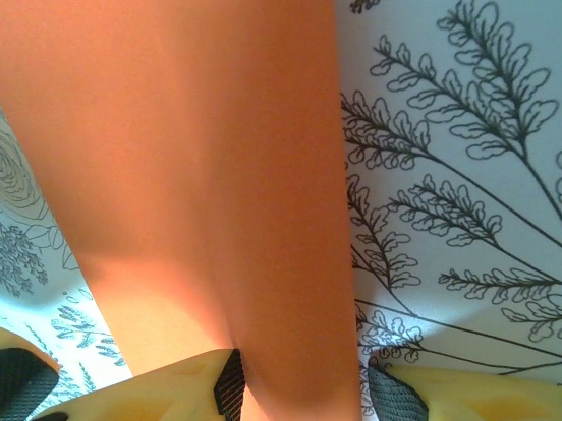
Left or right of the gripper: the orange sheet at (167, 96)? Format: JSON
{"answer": "left"}

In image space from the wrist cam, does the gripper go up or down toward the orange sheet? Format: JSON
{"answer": "up"}

